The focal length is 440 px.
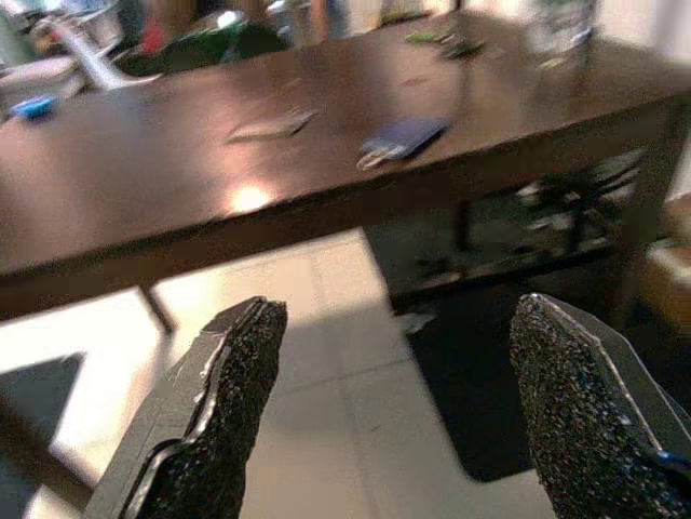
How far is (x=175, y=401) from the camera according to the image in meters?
0.072

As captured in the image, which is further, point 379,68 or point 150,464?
point 379,68

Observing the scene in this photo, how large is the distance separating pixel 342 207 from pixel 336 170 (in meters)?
0.068

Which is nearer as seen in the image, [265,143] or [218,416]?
[218,416]

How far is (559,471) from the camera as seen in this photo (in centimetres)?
8.1

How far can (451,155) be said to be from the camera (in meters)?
0.494

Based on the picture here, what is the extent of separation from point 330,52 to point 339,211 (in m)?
0.597

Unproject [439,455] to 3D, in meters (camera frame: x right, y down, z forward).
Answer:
(0.187, 0.409, 0.921)

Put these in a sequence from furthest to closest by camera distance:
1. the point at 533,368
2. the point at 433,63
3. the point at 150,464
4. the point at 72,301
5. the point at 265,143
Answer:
the point at 433,63
the point at 265,143
the point at 72,301
the point at 533,368
the point at 150,464

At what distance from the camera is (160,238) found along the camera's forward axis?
1.542 ft

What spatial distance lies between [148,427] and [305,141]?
0.573 m

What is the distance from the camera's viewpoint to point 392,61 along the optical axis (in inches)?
32.84

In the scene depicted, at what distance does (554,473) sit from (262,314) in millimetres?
67

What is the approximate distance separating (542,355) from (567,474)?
23mm

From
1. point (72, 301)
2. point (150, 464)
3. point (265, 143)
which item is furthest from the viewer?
point (265, 143)

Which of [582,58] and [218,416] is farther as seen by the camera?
[582,58]

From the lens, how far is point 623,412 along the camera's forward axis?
0.225 feet

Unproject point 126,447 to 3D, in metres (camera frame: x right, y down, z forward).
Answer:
(-0.034, 0.028, 0.066)

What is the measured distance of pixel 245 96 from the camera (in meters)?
0.820

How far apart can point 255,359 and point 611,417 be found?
6.5cm

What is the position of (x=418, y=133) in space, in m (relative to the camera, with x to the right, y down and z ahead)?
(0.083, -0.156, 0.543)

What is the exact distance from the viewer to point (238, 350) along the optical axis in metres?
0.085

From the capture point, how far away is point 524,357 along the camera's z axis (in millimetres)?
103
